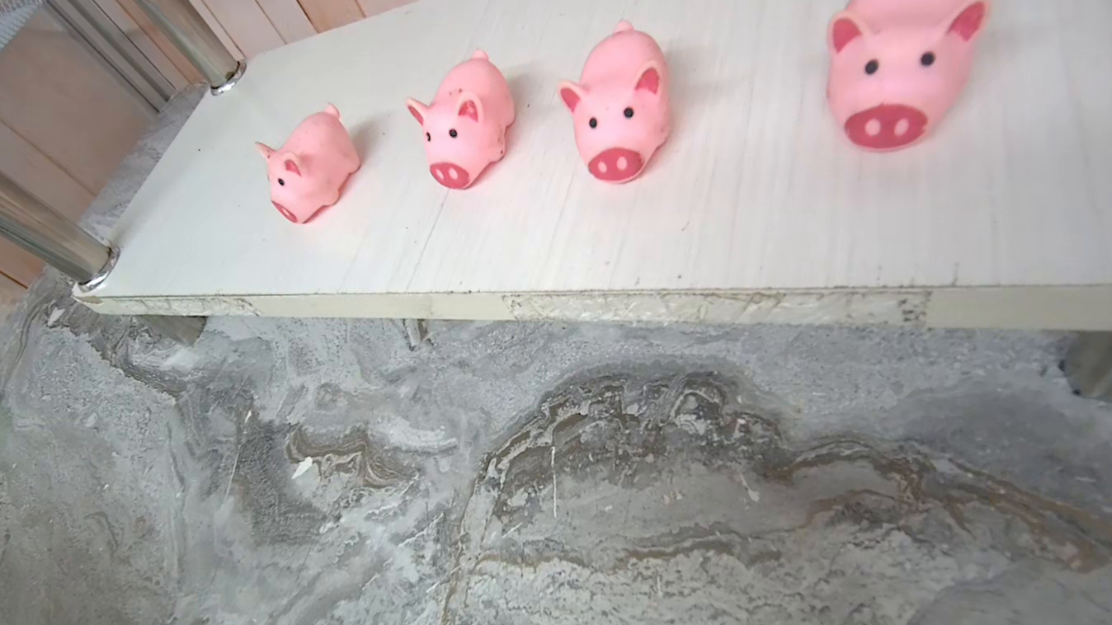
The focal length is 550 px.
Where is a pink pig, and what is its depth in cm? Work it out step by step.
Position in the image: (903, 32)
Opposite edges: (845, 8), (957, 97)
Span in pixels = √((957 − 845)² + (97 − 8)²) = 143 px
True span ≈ 3.5 cm
Depth = focal length × true span / span in pixels = 550 × 3.5 / 143 = 13.5 cm
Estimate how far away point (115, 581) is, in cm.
30.3
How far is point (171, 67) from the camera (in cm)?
67.7
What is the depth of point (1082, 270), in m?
0.121
